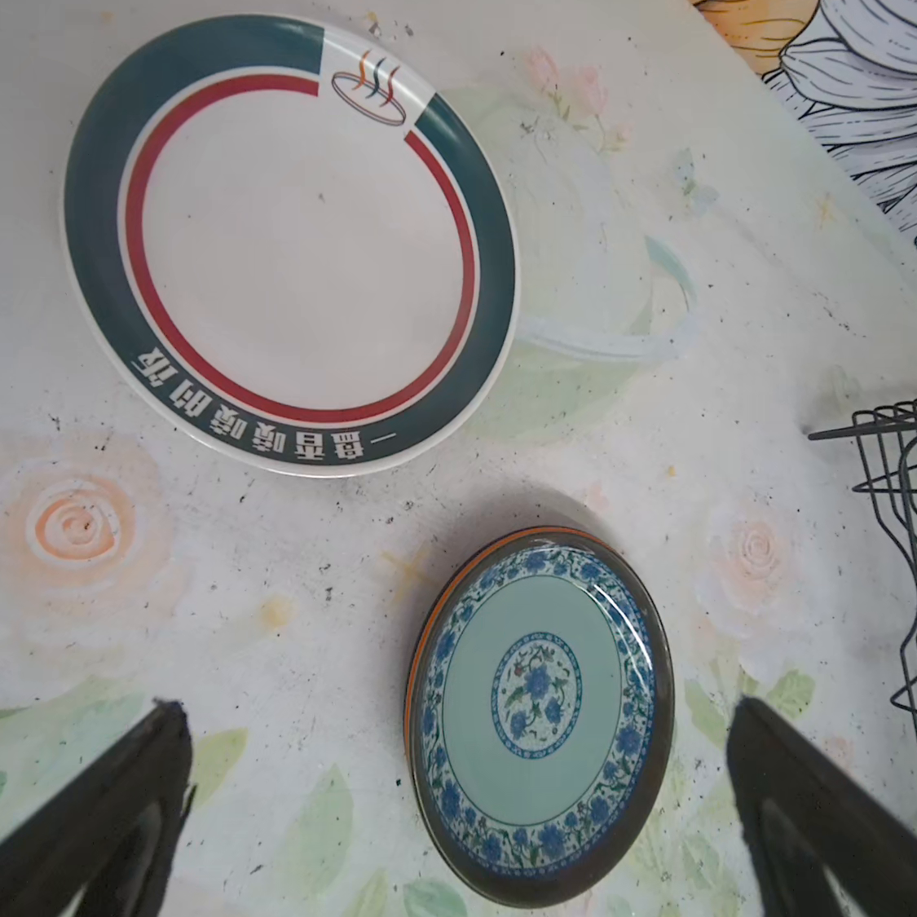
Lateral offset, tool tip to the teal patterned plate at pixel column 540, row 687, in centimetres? right by 4.0 cm
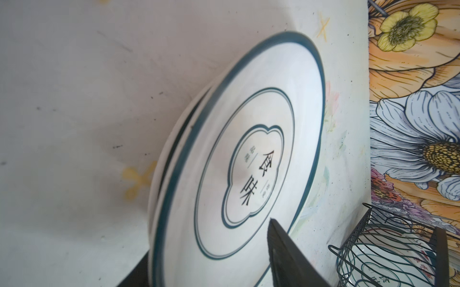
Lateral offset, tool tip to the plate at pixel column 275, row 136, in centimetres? right by 4.7 cm
